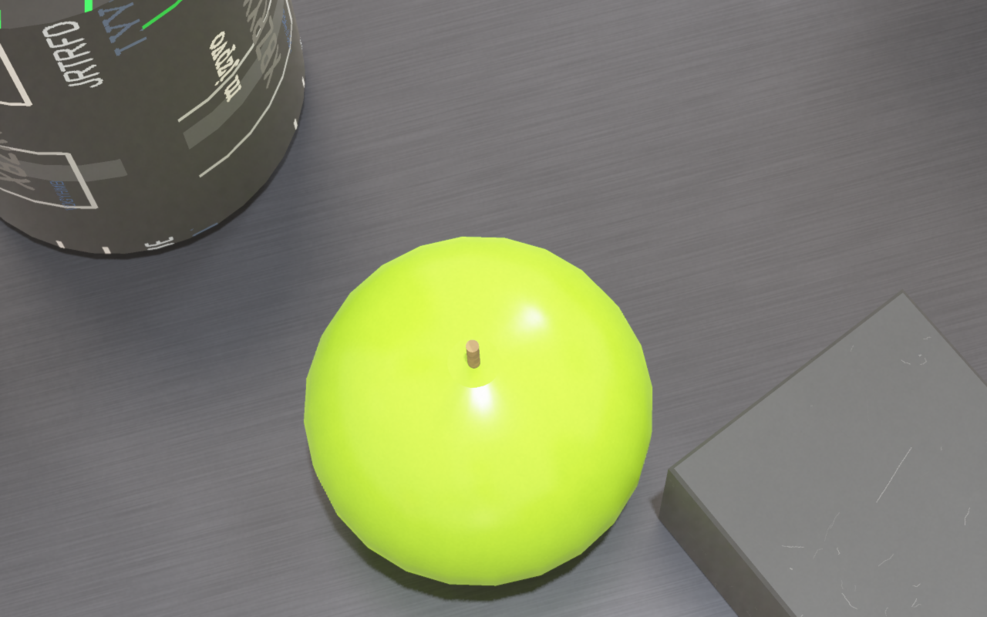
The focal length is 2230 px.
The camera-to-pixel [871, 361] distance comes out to 44.8 cm.
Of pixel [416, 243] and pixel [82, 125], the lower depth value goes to pixel [82, 125].
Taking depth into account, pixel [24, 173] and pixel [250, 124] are 4.9 cm apart.
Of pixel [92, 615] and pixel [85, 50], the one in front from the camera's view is pixel [85, 50].
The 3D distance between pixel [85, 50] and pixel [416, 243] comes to 11.9 cm.
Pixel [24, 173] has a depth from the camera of 45.8 cm.
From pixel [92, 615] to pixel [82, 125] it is 11.1 cm.
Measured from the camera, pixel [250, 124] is 47.5 cm away.
